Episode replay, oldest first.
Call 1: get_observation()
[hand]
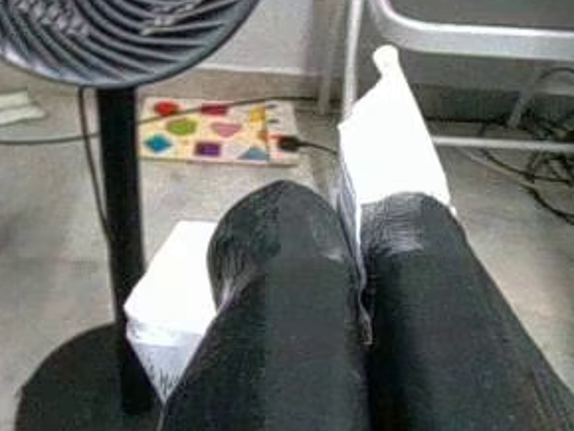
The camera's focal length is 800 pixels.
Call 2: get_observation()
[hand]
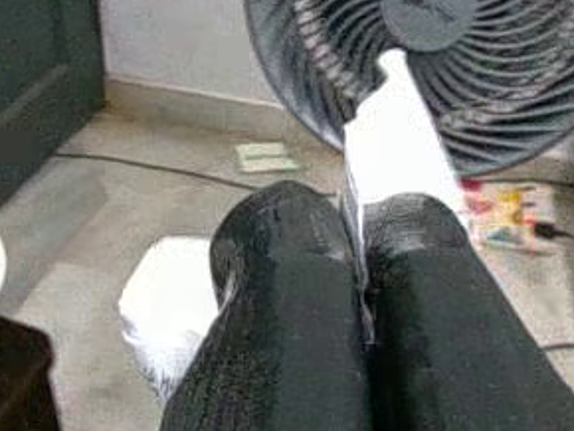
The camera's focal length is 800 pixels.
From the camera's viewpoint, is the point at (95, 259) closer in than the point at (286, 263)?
no

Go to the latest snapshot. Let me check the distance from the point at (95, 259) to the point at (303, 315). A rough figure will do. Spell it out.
one hundred twenty-one centimetres

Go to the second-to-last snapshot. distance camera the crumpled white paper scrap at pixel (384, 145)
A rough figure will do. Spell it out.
ten centimetres

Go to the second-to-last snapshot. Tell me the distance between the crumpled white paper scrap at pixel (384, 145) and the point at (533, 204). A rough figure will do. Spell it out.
one hundred thirty-two centimetres

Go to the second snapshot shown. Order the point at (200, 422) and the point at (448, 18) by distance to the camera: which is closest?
the point at (200, 422)

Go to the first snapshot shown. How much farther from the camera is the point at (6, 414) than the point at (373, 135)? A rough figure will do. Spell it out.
eighty-seven centimetres

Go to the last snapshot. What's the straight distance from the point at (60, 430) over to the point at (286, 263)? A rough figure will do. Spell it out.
sixty-three centimetres

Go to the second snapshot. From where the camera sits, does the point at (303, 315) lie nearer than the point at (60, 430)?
yes

